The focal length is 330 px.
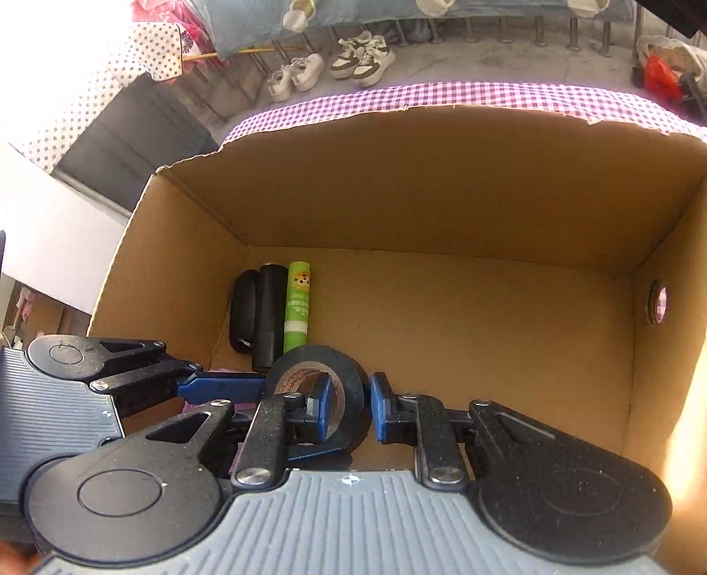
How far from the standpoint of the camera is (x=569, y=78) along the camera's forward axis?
71.0 centimetres

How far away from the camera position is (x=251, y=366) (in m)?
0.204

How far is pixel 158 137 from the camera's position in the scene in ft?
2.810

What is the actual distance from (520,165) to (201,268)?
0.205 m

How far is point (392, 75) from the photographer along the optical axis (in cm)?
97.8

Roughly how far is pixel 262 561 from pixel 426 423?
56 millimetres

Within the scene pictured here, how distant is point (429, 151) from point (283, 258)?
146mm

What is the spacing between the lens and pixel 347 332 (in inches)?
7.87

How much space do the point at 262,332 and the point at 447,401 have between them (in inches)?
4.70

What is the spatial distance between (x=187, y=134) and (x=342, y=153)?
3.743ft

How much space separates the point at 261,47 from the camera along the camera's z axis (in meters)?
1.149

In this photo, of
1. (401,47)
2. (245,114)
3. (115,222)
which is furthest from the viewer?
(245,114)

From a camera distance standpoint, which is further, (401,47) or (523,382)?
(401,47)

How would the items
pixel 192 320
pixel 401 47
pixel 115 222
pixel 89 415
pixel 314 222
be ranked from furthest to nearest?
pixel 401 47, pixel 115 222, pixel 192 320, pixel 314 222, pixel 89 415

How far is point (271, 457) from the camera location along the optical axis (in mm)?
67

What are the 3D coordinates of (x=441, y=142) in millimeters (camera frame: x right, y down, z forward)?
(34, -59, 110)

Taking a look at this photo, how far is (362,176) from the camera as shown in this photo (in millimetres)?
142

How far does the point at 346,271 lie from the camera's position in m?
0.213

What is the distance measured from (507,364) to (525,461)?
4.33 inches

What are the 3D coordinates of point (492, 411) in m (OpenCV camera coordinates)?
(0.039, 0.030, 0.082)

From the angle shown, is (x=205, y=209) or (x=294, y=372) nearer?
(x=294, y=372)

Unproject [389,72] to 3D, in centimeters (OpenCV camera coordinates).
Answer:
(14.0, -83.8, 99.2)

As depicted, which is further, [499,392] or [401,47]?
[401,47]
